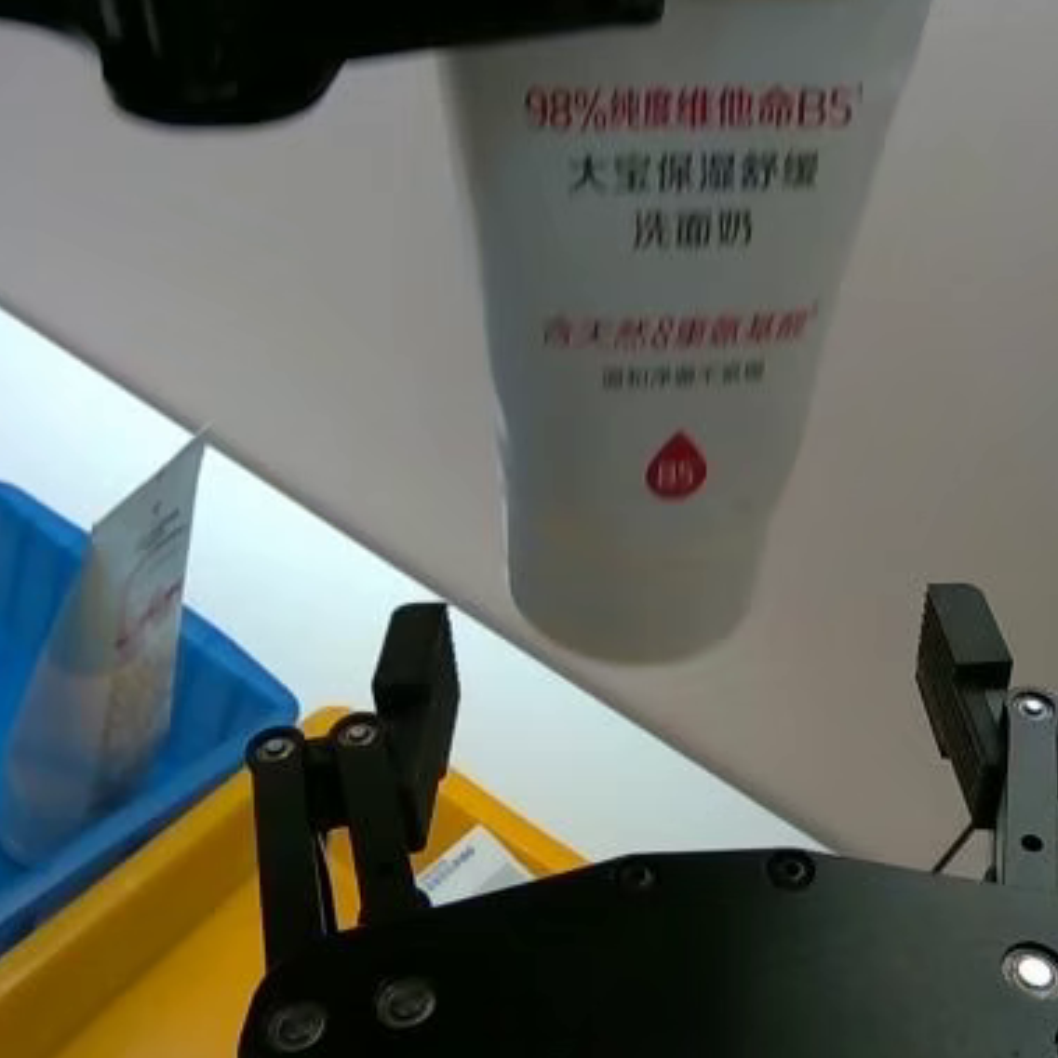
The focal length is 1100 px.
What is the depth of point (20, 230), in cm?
65.3
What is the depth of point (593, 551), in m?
0.158
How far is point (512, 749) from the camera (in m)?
0.560
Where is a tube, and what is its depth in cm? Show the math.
Pixel: (671, 177)
Edges: (461, 151), (844, 265)
Size in the image = sqrt((844 - 461)^2 + (265 - 151)^2) = 400 px
True size ≈ 4.9 cm
Distance = focal length * true size / size in the image = 1100 * 4.9 / 400 = 13.5 cm
